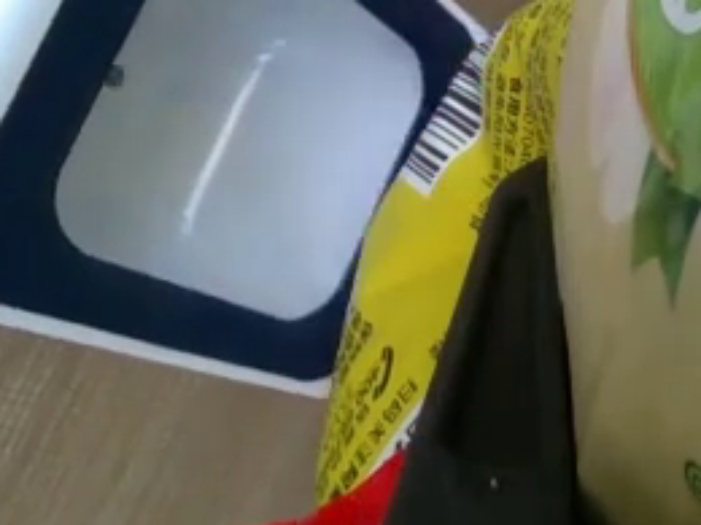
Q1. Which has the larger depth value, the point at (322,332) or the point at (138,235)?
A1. The point at (322,332)

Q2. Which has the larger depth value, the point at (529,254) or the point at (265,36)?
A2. The point at (265,36)

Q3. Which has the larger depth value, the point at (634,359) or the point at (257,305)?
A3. The point at (257,305)

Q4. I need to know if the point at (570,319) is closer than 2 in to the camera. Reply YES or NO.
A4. NO

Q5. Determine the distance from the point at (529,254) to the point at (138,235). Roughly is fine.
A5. Approx. 3 in

